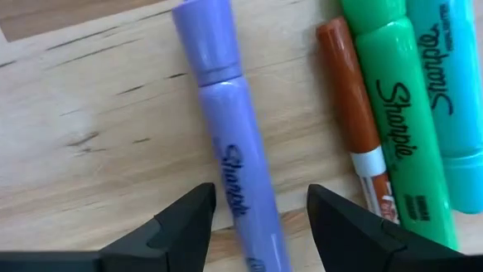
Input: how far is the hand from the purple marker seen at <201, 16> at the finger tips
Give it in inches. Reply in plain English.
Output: The distance separating the purple marker seen at <201, 16> from the fingertips is 2.8 inches.
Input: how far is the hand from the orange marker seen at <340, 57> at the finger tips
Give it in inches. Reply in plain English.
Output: The distance separating the orange marker seen at <340, 57> from the fingertips is 2.3 inches.
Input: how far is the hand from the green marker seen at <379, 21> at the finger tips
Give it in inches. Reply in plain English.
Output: The distance separating the green marker seen at <379, 21> from the fingertips is 2.9 inches.
